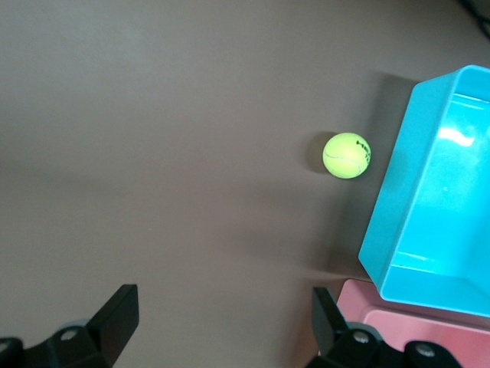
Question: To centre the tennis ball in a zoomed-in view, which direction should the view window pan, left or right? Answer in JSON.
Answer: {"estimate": "right"}

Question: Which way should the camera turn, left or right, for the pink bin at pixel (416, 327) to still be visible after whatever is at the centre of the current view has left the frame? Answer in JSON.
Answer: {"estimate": "right"}

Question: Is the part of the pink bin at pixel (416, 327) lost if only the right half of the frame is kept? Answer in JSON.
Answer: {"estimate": "no"}

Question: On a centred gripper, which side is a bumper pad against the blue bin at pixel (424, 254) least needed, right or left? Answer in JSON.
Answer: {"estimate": "left"}

